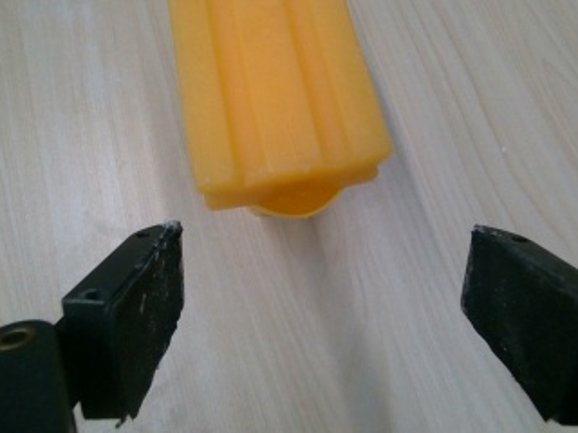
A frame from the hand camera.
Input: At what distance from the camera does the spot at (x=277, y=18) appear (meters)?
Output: Depth: 0.153 m.
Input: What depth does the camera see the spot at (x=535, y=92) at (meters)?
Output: It's roughly 0.246 m from the lens.
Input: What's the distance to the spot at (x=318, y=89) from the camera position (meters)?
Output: 0.145 m from the camera.
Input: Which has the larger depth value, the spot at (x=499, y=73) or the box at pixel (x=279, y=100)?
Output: The spot at (x=499, y=73), by depth.
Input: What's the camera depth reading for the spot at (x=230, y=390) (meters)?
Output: I'd say 0.199 m.
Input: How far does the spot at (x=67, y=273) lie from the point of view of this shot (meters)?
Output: Roughly 0.211 m from the viewpoint.
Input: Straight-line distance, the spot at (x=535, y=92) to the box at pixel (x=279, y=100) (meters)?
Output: roughly 0.193 m
